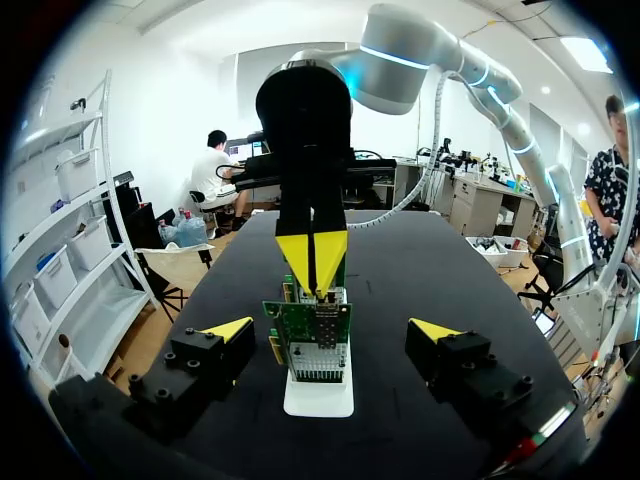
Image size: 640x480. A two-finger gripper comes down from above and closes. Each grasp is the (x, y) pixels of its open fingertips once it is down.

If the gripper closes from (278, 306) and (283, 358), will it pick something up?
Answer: Yes

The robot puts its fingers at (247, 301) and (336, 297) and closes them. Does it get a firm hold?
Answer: No

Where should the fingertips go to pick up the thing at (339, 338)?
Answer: [[252, 327], [364, 320]]

